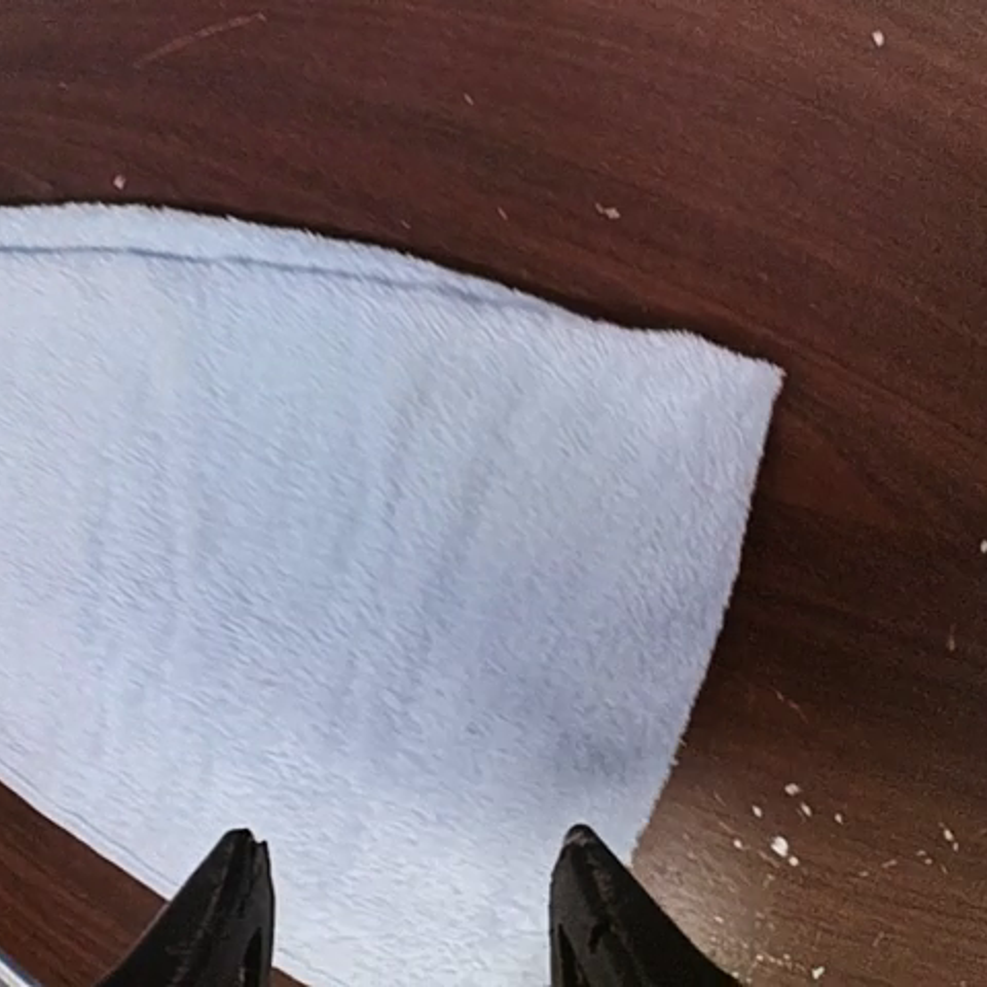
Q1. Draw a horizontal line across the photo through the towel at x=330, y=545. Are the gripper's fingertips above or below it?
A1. below

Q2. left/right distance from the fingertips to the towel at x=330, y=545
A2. left by 1.8 cm

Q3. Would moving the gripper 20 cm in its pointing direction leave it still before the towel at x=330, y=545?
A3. no

